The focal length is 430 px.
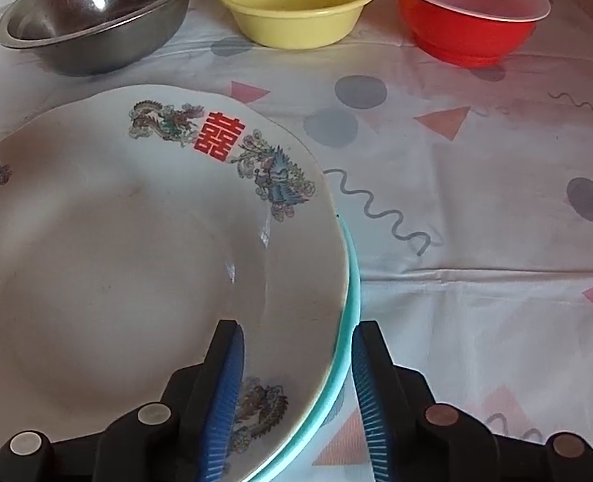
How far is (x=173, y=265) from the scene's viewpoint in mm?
179

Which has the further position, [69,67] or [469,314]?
[69,67]

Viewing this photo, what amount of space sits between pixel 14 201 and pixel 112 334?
0.294 feet

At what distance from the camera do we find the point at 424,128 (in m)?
0.231

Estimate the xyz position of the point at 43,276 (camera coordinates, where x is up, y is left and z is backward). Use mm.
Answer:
(-18, 118, -177)

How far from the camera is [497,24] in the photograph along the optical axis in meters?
0.216

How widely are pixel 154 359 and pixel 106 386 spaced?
23mm

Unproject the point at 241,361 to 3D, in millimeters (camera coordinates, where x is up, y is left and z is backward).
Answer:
(-32, 15, -111)

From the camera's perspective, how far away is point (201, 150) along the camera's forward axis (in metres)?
0.191

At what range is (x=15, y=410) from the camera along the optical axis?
0.446ft

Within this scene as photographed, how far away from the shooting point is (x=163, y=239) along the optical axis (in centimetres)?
18.6

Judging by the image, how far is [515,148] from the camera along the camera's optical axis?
223mm

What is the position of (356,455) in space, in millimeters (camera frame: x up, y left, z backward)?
(-79, -22, -145)

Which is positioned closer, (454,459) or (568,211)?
(454,459)

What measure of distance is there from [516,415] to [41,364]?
19.7 cm

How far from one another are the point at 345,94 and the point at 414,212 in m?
0.092

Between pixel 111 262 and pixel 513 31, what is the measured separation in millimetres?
262

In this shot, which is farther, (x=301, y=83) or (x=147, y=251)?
(x=301, y=83)

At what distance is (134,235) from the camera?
0.187m

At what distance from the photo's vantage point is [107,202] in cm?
19.6

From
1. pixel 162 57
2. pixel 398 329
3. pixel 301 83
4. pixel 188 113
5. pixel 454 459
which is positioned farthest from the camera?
pixel 162 57

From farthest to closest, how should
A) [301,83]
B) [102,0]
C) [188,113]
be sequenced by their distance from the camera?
[102,0] → [301,83] → [188,113]

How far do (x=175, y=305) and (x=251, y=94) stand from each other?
0.467 ft
